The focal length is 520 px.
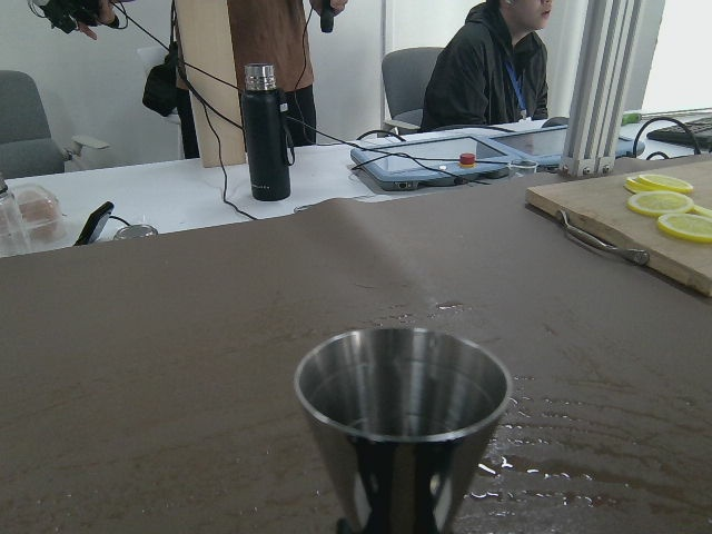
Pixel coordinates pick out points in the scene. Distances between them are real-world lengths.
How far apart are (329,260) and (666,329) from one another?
10.88 inches

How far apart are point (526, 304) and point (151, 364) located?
0.923 feet

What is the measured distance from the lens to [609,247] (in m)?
0.475

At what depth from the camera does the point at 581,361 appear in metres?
0.344

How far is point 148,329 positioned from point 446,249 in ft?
0.895

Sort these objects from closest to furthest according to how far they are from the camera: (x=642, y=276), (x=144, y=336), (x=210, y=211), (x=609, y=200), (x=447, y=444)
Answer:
(x=447, y=444)
(x=144, y=336)
(x=642, y=276)
(x=609, y=200)
(x=210, y=211)

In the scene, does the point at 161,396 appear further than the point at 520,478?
Yes

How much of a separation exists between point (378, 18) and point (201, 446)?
8.058 ft

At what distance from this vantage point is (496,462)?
0.890ft

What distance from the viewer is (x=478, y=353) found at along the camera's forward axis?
0.598 ft

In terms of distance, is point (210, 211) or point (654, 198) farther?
point (210, 211)

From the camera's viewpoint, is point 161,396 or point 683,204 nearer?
point 161,396

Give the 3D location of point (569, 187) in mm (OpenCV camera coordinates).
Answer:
(243, -94, 592)

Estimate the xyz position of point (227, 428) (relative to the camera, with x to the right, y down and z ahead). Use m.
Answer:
(-0.074, 0.091, 0.296)

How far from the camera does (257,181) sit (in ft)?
3.002

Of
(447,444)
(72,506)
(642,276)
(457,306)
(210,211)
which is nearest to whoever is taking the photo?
(447,444)

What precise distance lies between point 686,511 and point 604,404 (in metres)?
0.074

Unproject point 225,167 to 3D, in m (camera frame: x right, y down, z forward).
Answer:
(-0.283, -0.221, 1.114)

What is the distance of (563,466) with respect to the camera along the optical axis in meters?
0.268

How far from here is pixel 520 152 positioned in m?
1.057

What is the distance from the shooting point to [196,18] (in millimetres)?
987

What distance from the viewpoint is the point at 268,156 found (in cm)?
88.8

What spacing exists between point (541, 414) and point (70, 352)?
31.6cm
